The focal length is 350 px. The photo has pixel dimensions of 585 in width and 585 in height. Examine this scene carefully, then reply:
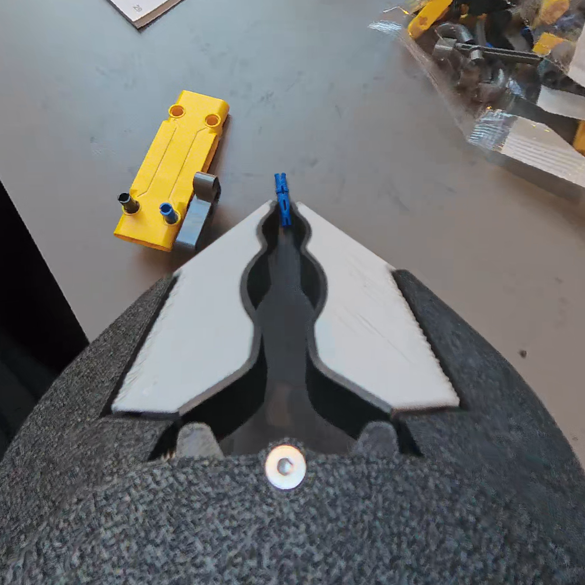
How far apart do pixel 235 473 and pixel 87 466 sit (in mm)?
24

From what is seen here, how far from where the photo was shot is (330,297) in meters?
0.090

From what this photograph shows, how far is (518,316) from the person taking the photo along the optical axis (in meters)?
0.152

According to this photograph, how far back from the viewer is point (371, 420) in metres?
0.071

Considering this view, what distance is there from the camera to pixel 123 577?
0.047 meters

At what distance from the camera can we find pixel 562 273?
6.04 inches

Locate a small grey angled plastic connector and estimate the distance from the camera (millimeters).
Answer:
(200, 217), 135 millimeters

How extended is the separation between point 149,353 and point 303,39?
16.4 cm

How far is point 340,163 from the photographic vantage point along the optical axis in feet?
0.504

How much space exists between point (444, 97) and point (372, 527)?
17.5cm

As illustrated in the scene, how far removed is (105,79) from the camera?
0.500 ft

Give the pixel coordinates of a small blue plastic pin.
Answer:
[281,197]

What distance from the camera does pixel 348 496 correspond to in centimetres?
5.3

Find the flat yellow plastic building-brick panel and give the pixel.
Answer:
(174, 168)

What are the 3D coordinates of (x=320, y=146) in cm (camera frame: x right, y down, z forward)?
(1.3, -6.9, 15.4)

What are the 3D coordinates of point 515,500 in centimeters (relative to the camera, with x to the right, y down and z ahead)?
(3.3, 2.9, 5.7)

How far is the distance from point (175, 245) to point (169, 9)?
12.6 centimetres
